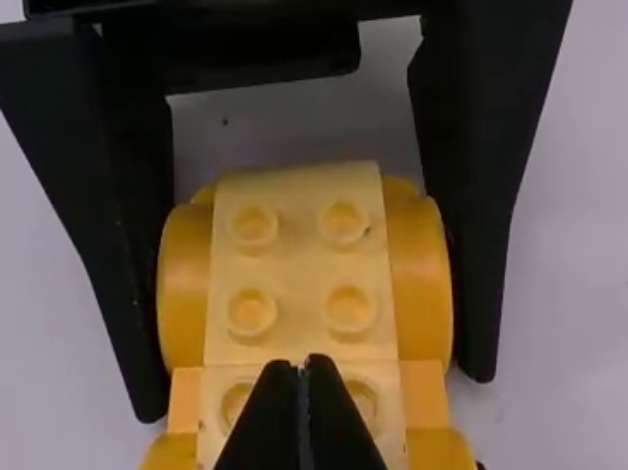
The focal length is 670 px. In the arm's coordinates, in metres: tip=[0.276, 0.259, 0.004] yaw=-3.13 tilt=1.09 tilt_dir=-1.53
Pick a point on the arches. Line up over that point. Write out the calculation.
Arches: pixel (185, 286)
Going straight down, the gripper lands at: (313, 462)
Offset right in the picture ≈ -0.020 m
Offset up in the picture ≈ 0.021 m
Picture right, in the arm's axes = (cos(yaw), sin(yaw)) = (cos(-3.13), sin(-3.13)) = (-1.000, -0.012)
Picture up, in the arm's axes = (-sin(yaw), cos(yaw)) = (0.012, -1.000)
Move = offset right * picture right + offset up * picture up = -0.020 * (-1.000, -0.012) + 0.021 * (0.012, -1.000) = (0.020, -0.021) m
Goal = tip + move = (0.276, 0.259) + (0.020, -0.021) = (0.296, 0.238) m
Length of the move = sqrt(0.020^2 + (-0.021)^2) = 0.029 m
Lined up before moving (within 0.02 m)? 0.029 >= 0.02, so no
